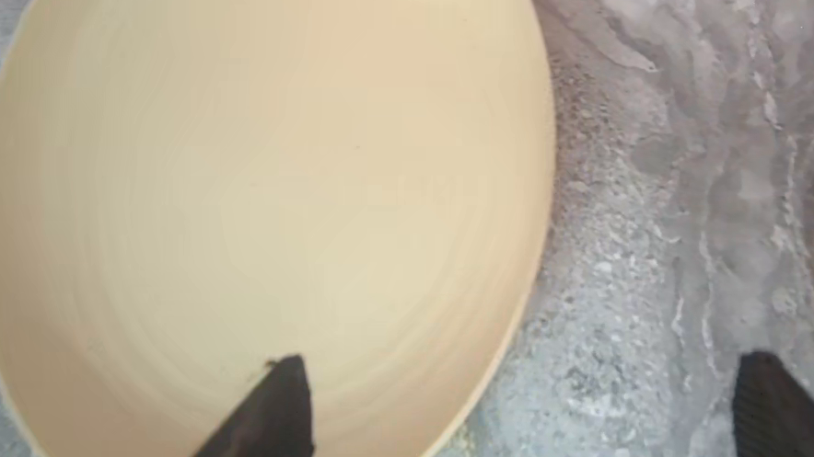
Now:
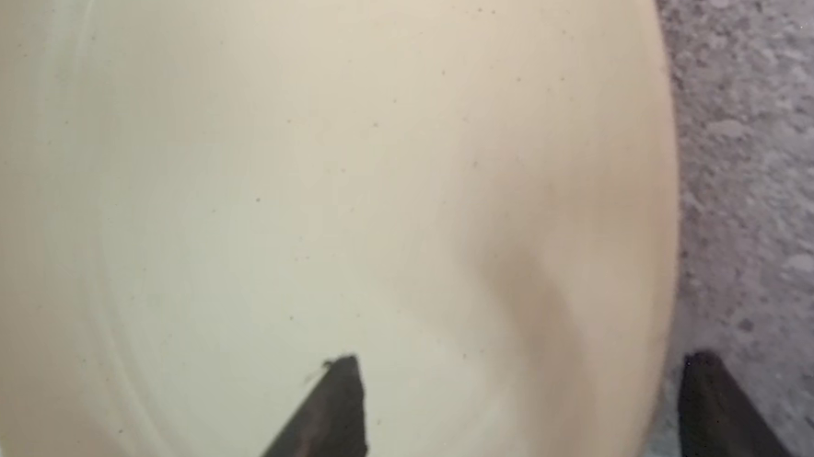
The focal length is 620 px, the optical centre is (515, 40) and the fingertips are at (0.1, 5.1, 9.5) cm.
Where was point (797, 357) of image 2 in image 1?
[594, 319]
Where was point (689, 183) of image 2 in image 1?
[553, 215]
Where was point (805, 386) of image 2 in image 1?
[595, 335]
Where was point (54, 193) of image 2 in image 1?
[58, 155]
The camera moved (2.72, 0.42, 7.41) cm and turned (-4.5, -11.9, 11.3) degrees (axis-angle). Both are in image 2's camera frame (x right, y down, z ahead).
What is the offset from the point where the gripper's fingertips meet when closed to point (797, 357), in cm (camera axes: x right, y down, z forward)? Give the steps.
Match in image 1: (594, 319)
Lens distortion: small, but non-square pixels can throw off triangulation
Estimated depth ≈ 9.8 cm
Right of the camera ≈ 4.5 cm
Down from the camera ≈ 4.7 cm
Offset = (right, down, depth) − fingertips = (4.5, 4.7, 9.8) − (0.1, 5.1, 9.5) = (4.4, -0.4, 0.3) cm
If I closed now, would that point be between the fingertips? maybe
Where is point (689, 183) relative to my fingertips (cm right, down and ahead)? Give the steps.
Match in image 1: (553, 215)
Lens distortion: small, but non-square pixels can throw off triangulation
Estimated depth ≈ 10.8 cm
Right of the camera ≈ 3.0 cm
Down from the camera ≈ 2.3 cm
Offset = (right, down, depth) − fingertips = (3.0, 2.3, 10.8) − (0.1, 5.1, 9.5) = (2.9, -2.8, 1.3) cm
If I closed now, would that point be between the fingertips? no
